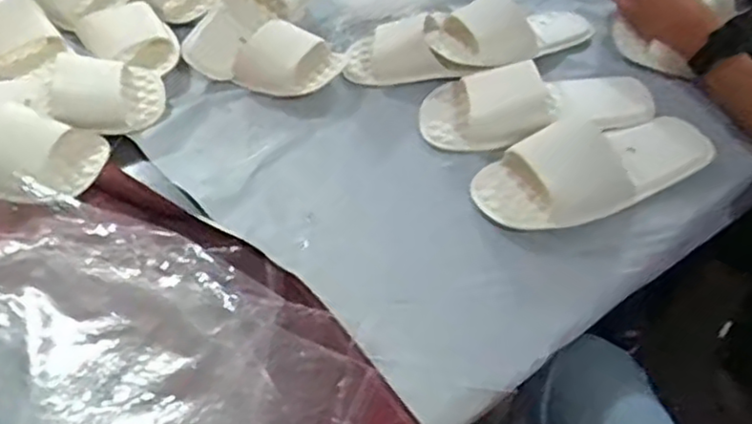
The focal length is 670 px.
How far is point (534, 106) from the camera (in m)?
0.770
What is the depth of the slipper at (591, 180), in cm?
73.3
